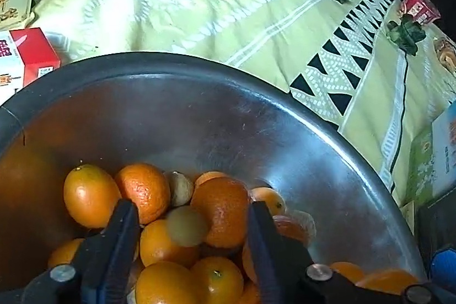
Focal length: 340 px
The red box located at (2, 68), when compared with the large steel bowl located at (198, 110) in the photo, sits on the left.
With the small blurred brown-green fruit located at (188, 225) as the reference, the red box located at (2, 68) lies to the left in the picture.
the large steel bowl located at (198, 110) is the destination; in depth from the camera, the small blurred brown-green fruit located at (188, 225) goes farther
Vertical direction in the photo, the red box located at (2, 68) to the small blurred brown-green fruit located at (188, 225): down.
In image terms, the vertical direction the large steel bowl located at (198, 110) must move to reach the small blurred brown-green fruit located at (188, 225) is down.
